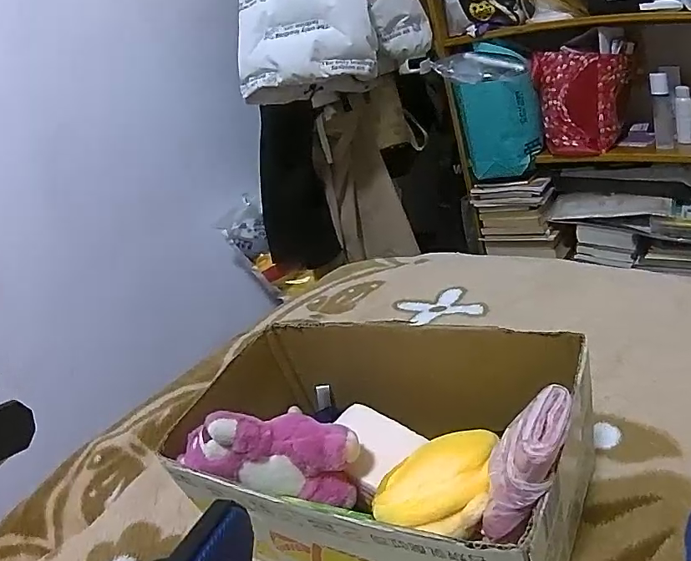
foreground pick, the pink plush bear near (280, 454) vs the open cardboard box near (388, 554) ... The open cardboard box.
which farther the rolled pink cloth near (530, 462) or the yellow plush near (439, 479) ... The yellow plush.
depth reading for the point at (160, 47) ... 128.4 cm.
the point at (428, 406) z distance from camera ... 36.2 cm.
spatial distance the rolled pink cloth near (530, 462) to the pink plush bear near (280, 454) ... 17.0 cm.
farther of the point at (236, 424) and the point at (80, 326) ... The point at (80, 326).
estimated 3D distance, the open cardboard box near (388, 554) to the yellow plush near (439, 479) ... 4.7 cm.
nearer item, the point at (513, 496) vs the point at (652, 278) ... The point at (513, 496).
